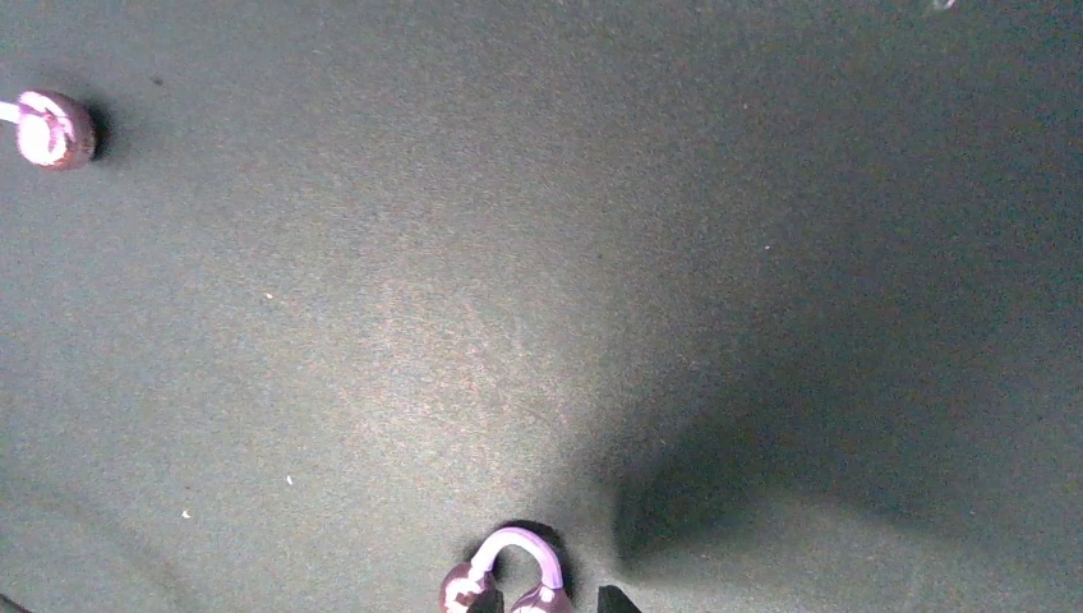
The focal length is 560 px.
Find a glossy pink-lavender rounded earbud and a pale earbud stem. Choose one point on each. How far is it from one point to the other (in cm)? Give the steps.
Glossy pink-lavender rounded earbud: pixel (50, 118), depth ≈ 12.3 cm
Pale earbud stem: pixel (516, 537), depth ≈ 12.0 cm
Difference in the image plane ≈ 14.0 cm
Depth difference = 12.3 − 12.0 = 0.3 cm
Distance = √(difference in the image plane² + depth difference²) = √(14.0² + 0.3²) = 14.0 cm
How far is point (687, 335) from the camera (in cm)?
10.0
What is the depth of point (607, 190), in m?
0.10
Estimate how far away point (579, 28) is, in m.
0.10
